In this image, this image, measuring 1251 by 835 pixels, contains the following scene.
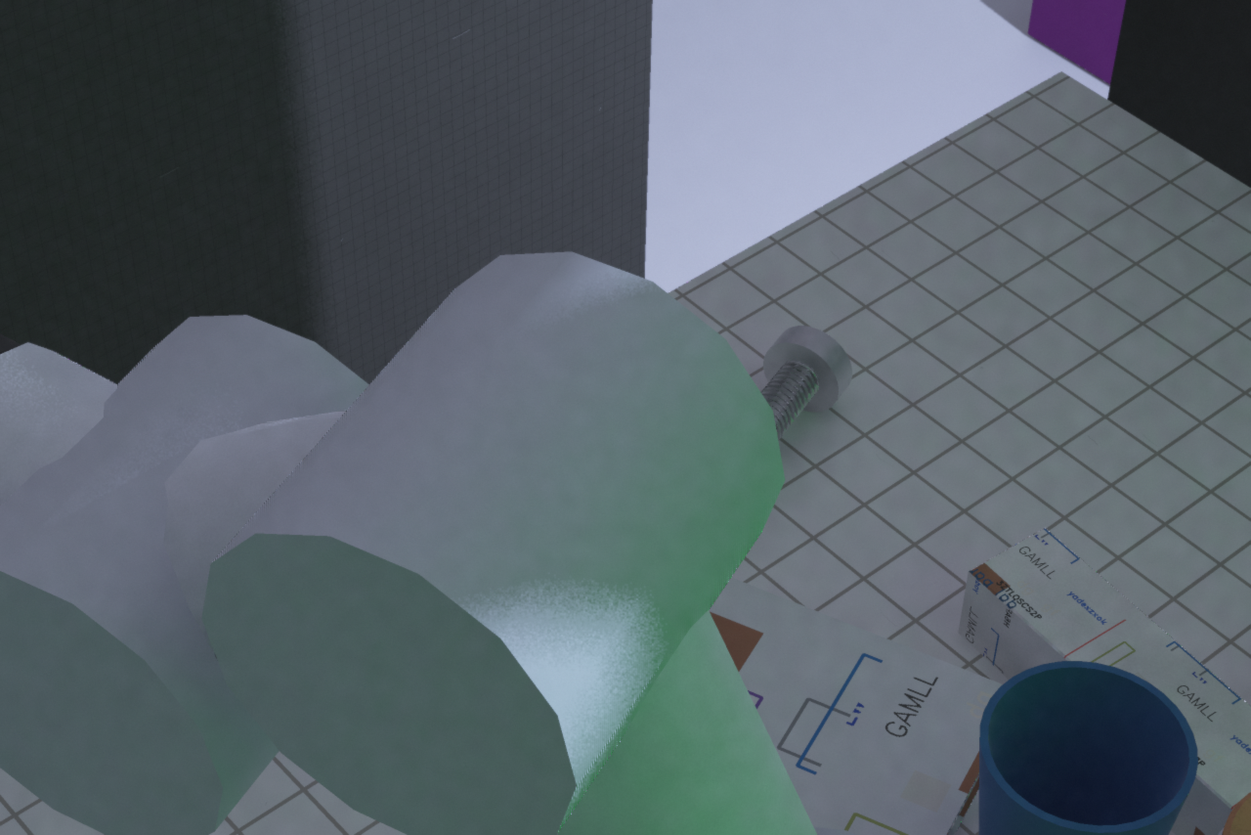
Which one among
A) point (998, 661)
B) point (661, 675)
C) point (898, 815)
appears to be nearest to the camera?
point (661, 675)

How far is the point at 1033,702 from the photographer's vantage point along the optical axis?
0.89 metres

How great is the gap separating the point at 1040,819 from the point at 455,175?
0.81 meters

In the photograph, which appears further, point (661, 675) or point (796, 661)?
point (796, 661)

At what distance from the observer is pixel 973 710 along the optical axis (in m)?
0.98

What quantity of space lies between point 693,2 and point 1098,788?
174.0 cm

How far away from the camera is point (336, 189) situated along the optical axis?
58.54 inches

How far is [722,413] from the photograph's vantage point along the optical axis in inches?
23.89

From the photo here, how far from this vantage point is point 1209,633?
1.03 m

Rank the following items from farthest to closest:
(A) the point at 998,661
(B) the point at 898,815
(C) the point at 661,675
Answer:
(A) the point at 998,661 > (B) the point at 898,815 > (C) the point at 661,675

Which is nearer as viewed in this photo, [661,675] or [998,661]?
[661,675]

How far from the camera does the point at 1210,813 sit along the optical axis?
36.53 inches

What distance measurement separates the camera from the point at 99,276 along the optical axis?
1.40 meters

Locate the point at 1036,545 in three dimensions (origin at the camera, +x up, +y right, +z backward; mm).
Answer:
(-52, 167, -1008)

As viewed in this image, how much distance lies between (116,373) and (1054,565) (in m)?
0.65

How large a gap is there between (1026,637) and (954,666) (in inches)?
1.23

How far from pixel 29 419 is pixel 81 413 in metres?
0.01

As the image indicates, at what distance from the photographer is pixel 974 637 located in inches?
39.96

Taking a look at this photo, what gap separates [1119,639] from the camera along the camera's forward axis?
3.191ft

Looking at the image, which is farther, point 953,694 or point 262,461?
point 953,694

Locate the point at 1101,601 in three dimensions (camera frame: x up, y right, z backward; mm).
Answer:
(-73, 189, -987)

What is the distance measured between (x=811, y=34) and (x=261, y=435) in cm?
193.4

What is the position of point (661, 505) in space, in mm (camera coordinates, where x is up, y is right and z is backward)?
(-21, 8, -586)
